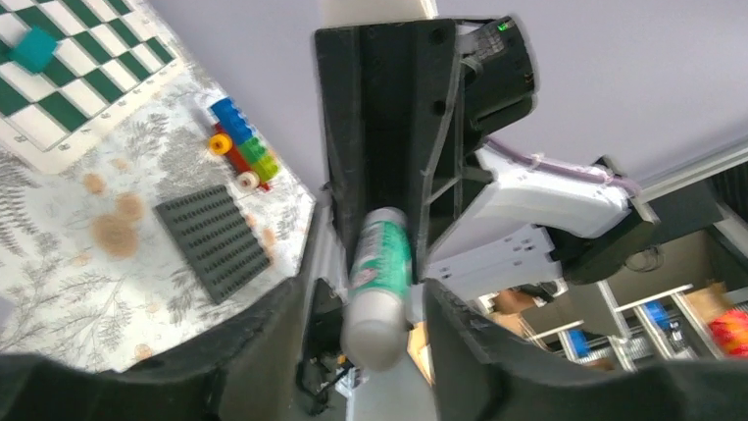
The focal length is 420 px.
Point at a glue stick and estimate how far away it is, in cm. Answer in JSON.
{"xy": [374, 332], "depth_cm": 11.6}
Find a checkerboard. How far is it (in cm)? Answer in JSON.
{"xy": [50, 113], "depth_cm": 39.6}
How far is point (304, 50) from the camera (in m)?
0.677
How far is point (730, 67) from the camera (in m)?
0.675
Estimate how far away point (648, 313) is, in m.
3.826
